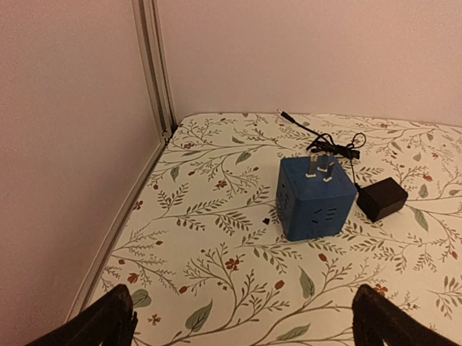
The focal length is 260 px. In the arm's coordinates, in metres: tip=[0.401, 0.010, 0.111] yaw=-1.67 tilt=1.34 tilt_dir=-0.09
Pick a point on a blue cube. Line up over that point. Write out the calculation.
Blue cube: at (313, 205)
Spot straight below the gripper: below the image
Gap right in the image: about 0.058 m
Gap up in the image: about 0.109 m
Image right, in the arm's axes = (cos(yaw), sin(yaw)) = (cos(-1.67), sin(-1.67)) = (-0.099, -0.995)
Image up, in the arm's axes = (-sin(yaw), cos(yaw)) = (0.995, -0.099)
Move = gap right * image right + gap up * image up = 0.058 * (-0.099, -0.995) + 0.109 * (0.995, -0.099) = (0.103, -0.069) m
New position = tip + move = (0.401, 0.010) + (0.103, -0.069) = (0.504, -0.059) m
Length of the move = sqrt(0.103^2 + (-0.069)^2) = 0.124 m
Lined up before moving (within 0.02 m)? 0.124 >= 0.02, so no
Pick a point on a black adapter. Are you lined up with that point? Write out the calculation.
Black adapter: at (381, 199)
Spot straight below the gripper: below the image
Gap right in the image: about 0.144 m
Gap up in the image: about 0.135 m
Image right, in the arm's axes = (cos(yaw), sin(yaw)) = (cos(-1.67), sin(-1.67)) = (-0.099, -0.995)
Image up, in the arm's axes = (-sin(yaw), cos(yaw)) = (0.995, -0.099)
Move = gap right * image right + gap up * image up = 0.144 * (-0.099, -0.995) + 0.135 * (0.995, -0.099) = (0.120, -0.157) m
New position = tip + move = (0.401, 0.010) + (0.120, -0.157) = (0.521, -0.147) m
Length of the move = sqrt(0.120^2 + (-0.157)^2) = 0.198 m
Lined up (within 0.02 m)? 0.198 >= 0.02, so no
